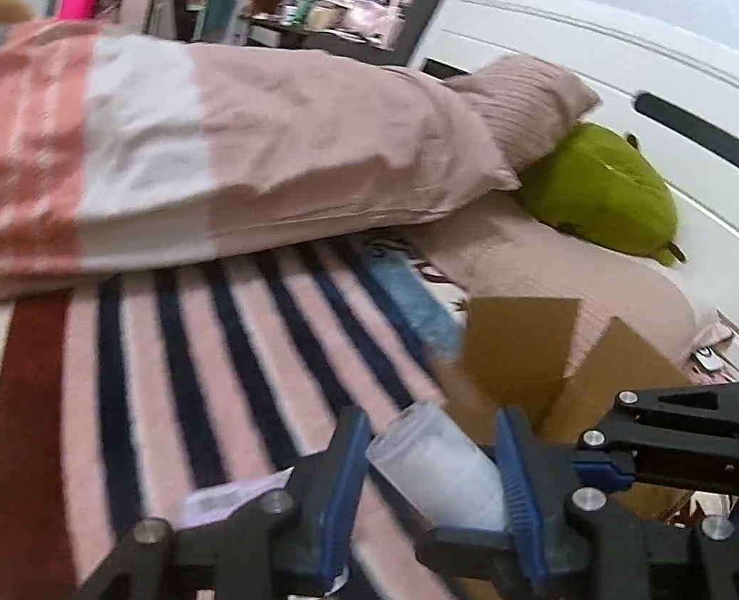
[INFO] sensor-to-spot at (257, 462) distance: 32.5 cm
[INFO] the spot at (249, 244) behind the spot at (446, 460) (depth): 41.7 cm
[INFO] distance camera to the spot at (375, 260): 64.9 cm
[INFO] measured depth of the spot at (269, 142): 50.7 cm
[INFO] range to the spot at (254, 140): 49.9 cm
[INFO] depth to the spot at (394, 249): 68.9 cm
